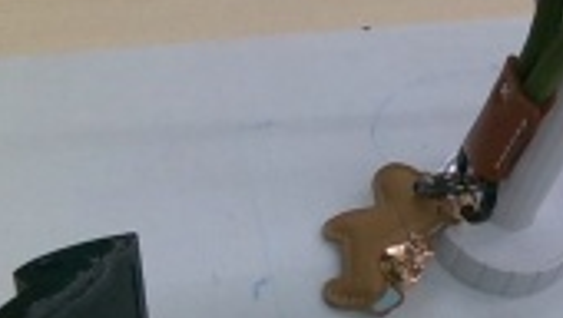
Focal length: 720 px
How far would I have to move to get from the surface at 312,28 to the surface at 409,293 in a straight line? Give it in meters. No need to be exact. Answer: 0.15 m
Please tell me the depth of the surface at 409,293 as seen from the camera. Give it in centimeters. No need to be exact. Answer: 24 cm
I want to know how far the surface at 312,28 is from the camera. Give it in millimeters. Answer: 345 mm
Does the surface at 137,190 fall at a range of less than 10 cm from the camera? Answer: No
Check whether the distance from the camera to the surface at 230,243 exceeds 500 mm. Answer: No
